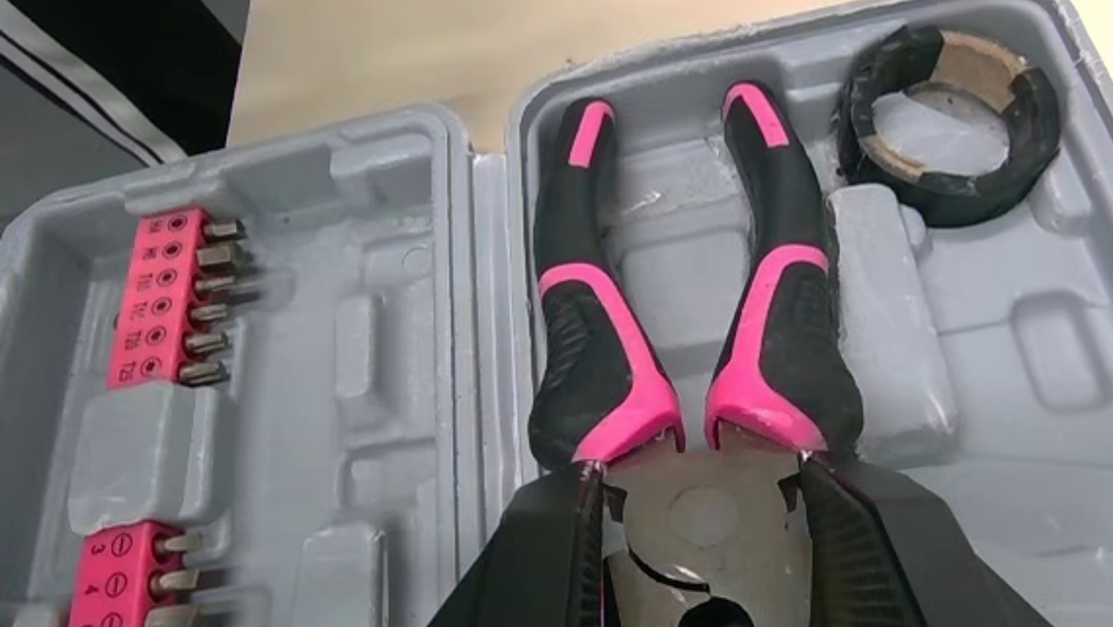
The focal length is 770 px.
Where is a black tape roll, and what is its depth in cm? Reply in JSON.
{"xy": [940, 55], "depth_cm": 16.2}
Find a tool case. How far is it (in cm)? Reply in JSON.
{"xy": [1047, 356], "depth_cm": 14.0}
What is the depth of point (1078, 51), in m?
0.15
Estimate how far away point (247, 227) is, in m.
0.19
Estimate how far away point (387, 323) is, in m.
0.17
